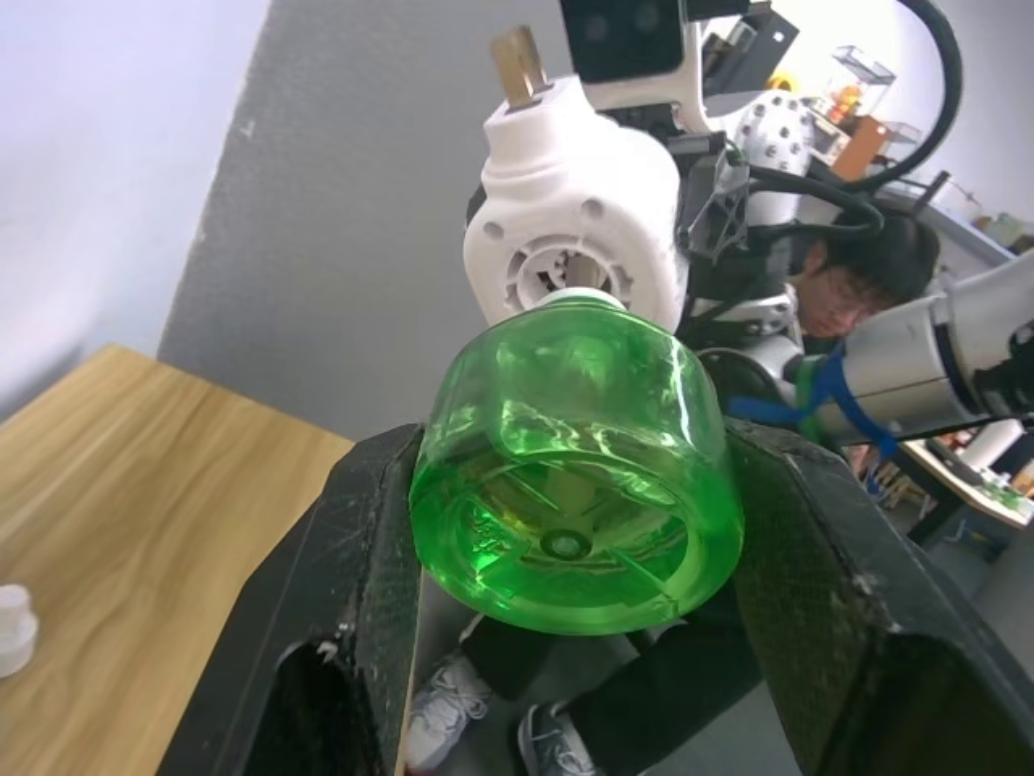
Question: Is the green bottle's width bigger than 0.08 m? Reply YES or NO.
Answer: NO

